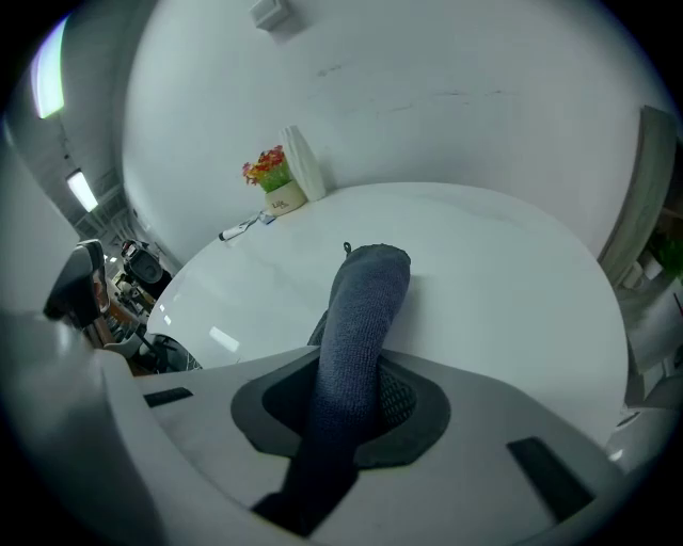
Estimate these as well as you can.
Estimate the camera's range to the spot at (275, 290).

About 20.0 cm

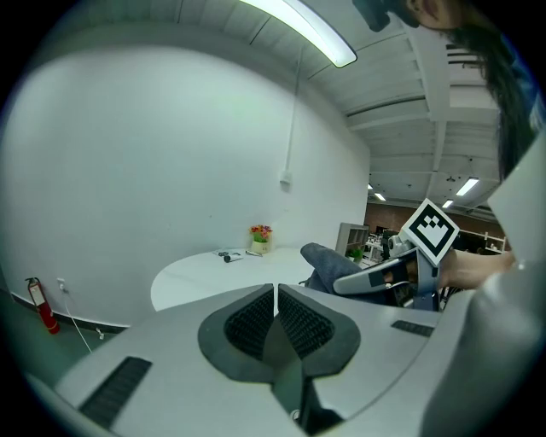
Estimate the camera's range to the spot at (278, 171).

About 98.1 cm

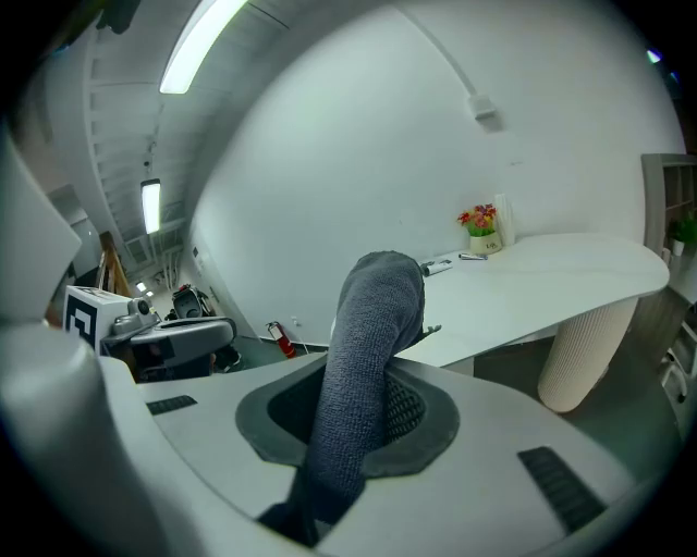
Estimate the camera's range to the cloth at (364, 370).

About 7.2 cm

